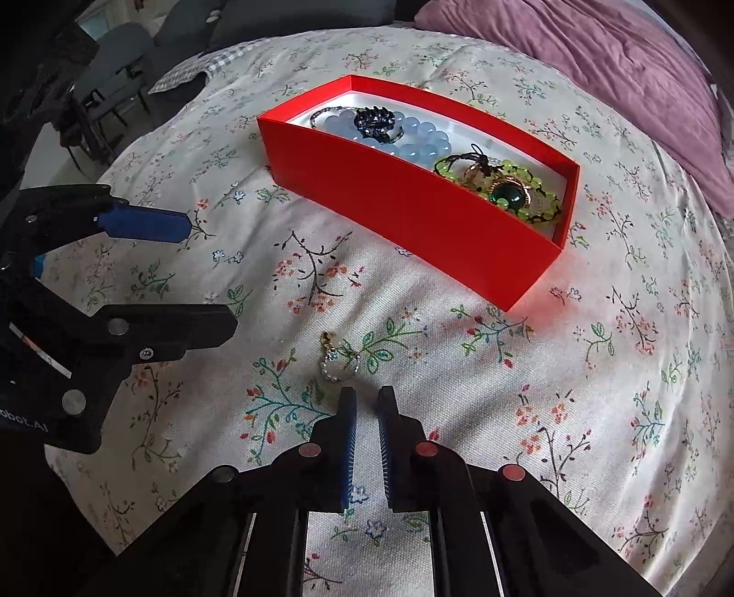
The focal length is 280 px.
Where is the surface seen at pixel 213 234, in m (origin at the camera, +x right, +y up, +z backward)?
(-0.103, 0.059, -0.161)

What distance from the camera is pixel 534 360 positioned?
121mm

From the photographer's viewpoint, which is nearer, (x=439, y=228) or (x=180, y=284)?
(x=439, y=228)

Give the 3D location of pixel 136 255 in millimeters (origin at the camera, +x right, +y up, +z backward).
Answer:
(-176, 51, -155)

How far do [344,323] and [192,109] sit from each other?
0.470 meters

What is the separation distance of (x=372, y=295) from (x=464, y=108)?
0.139 meters

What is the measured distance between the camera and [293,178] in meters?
0.162

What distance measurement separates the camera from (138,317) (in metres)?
0.065

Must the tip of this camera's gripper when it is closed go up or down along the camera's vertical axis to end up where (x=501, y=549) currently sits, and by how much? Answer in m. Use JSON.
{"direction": "down", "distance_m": 0.020}

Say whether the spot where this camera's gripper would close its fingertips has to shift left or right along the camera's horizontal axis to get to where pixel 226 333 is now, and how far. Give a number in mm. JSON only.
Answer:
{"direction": "left", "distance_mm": 55}

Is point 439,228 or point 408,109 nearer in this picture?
point 439,228

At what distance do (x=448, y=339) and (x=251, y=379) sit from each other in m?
0.096

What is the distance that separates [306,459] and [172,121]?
0.511m

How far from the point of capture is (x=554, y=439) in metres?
0.107

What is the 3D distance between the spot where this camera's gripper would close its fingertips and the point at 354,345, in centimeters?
2.8

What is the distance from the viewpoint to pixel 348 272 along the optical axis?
147mm

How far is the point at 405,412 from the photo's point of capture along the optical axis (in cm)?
12.1

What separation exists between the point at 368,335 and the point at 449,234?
2.43 inches

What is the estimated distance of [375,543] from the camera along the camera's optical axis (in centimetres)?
9.5

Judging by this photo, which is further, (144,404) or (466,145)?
(466,145)

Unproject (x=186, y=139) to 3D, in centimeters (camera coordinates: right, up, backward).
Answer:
(-22.0, 22.2, -23.5)

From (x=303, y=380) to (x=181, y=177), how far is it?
8.67 inches

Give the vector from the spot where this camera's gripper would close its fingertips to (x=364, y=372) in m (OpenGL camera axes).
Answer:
(-0.003, 0.014, -0.001)

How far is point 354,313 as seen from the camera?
0.460ft

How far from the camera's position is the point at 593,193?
169 millimetres
